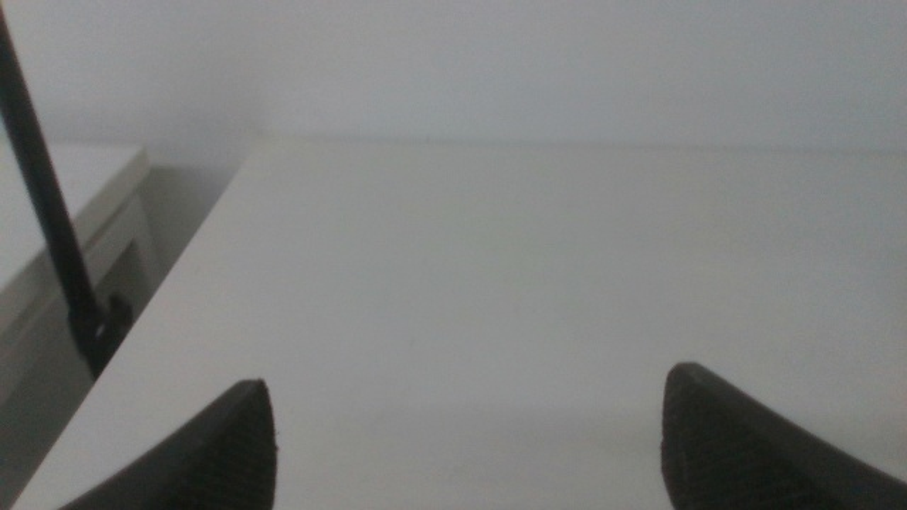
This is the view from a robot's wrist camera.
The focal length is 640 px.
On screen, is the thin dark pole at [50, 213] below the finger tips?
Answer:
no
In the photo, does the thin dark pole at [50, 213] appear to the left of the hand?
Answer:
yes
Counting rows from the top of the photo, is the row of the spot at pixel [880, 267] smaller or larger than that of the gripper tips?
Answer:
smaller
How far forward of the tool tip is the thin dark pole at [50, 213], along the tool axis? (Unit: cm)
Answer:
31.2 cm
